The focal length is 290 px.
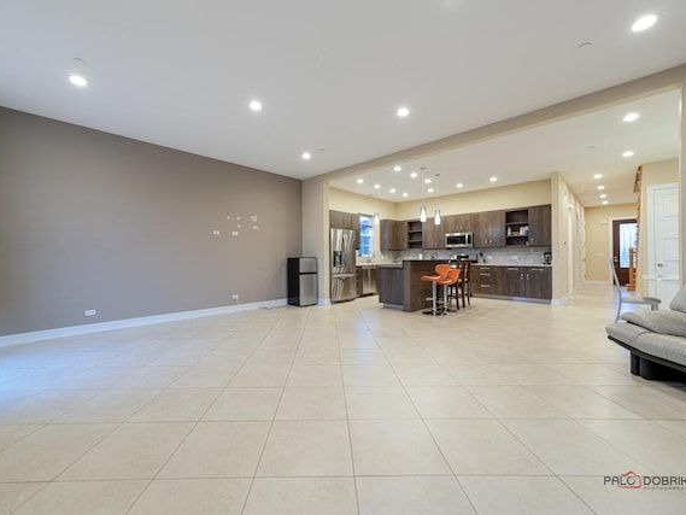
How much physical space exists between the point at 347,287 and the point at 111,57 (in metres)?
6.15

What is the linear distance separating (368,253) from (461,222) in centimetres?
294

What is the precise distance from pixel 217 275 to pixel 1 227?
10.0 ft

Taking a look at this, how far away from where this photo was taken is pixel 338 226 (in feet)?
25.9

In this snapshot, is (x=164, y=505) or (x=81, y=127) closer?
(x=164, y=505)

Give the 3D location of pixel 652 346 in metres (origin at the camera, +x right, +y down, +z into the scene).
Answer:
(2.66, 0.77, 2.61)

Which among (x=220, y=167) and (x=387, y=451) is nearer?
(x=387, y=451)

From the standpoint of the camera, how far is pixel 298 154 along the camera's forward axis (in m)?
5.81

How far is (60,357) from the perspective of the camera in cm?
332

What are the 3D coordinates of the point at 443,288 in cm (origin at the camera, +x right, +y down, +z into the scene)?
(220, 69, 655)

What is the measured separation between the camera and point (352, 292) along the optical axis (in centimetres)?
791

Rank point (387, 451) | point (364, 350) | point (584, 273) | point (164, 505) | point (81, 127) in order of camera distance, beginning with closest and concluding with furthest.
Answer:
1. point (164, 505)
2. point (387, 451)
3. point (364, 350)
4. point (81, 127)
5. point (584, 273)

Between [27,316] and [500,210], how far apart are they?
9.97 m

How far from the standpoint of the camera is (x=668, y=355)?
8.16ft

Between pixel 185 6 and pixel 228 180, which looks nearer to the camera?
pixel 185 6

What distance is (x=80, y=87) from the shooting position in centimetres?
339

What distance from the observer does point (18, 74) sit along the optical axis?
123 inches

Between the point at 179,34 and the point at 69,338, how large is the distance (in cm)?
431

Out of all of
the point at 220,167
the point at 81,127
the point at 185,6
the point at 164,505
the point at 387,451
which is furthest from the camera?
the point at 220,167

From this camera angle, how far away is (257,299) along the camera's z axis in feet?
21.8

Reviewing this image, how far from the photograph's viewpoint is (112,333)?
172 inches

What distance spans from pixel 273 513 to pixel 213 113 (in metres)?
4.54

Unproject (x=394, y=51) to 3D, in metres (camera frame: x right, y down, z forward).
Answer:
(0.51, -2.05, 2.93)
